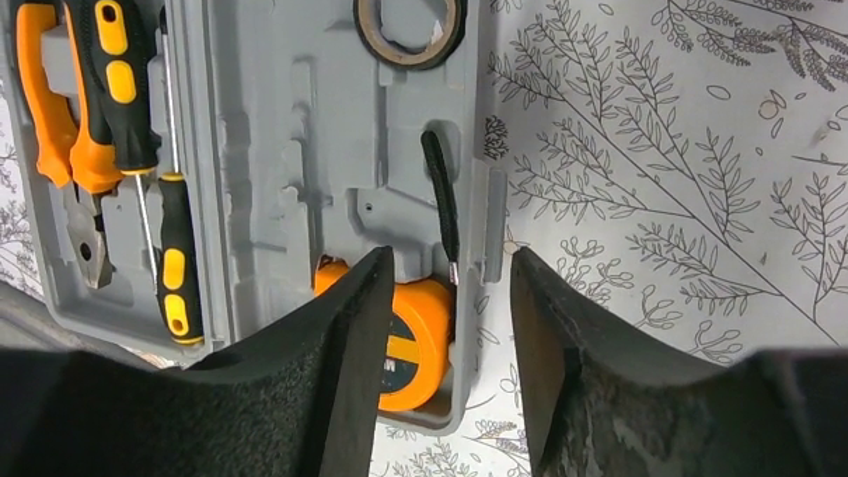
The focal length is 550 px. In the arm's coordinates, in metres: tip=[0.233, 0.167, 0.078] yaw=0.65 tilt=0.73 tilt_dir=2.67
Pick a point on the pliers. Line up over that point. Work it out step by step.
Pliers: at (32, 4)
Spot straight below the gripper: (521, 196)
Offset right in the image ≈ -0.232 m
Offset up in the image ≈ 0.080 m
Image right, in the arm's axes = (cos(yaw), sin(yaw)) = (cos(0.65), sin(0.65)) = (0.796, 0.605)
Image up, in the arm's axes = (-sin(yaw), cos(yaw)) = (-0.605, 0.796)
Move = offset right × image right + offset up × image up = -0.232 × (0.796, 0.605) + 0.080 × (-0.605, 0.796) = (-0.233, -0.077) m
New position = tip + move = (0.233, 0.167) + (-0.233, -0.077) = (0.000, 0.090) m
Length of the move = √((-0.233)² + (-0.077)²) = 0.245 m
Lined up already (within 0.02 m)? 0.245 ≥ 0.02, so no
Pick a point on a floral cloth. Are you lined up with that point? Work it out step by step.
Floral cloth: at (690, 42)
Spot straight below the gripper: (521, 196)
Offset right in the image ≈ 0.058 m
Offset up in the image ≈ 0.058 m
Image right, in the arm's axes = (cos(yaw), sin(yaw)) = (cos(0.65), sin(0.65)) = (0.796, 0.605)
Image up, in the arm's axes = (-sin(yaw), cos(yaw)) = (-0.605, 0.796)
Move = offset right × image right + offset up × image up = 0.058 × (0.796, 0.605) + 0.058 × (-0.605, 0.796) = (0.011, 0.081) m
New position = tip + move = (0.233, 0.167) + (0.011, 0.081) = (0.244, 0.248) m
Length of the move = √(0.011² + 0.081²) = 0.082 m
Lined up (within 0.02 m)? 0.082 ≥ 0.02, so no
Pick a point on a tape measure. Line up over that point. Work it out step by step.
Tape measure: at (415, 362)
Spot straight below the gripper: (521, 196)
Offset right in the image ≈ -0.036 m
Offset up in the image ≈ -0.067 m
Image right, in the arm's axes = (cos(yaw), sin(yaw)) = (cos(0.65), sin(0.65)) = (0.796, 0.605)
Image up, in the arm's axes = (-sin(yaw), cos(yaw)) = (-0.605, 0.796)
Move = offset right × image right + offset up × image up = -0.036 × (0.796, 0.605) + (-0.067) × (-0.605, 0.796) = (0.012, -0.075) m
New position = tip + move = (0.233, 0.167) + (0.012, -0.075) = (0.245, 0.092) m
Length of the move = √(0.012² + (-0.075)²) = 0.076 m
Lined up already (within 0.02 m)? 0.076 ≥ 0.02, so no
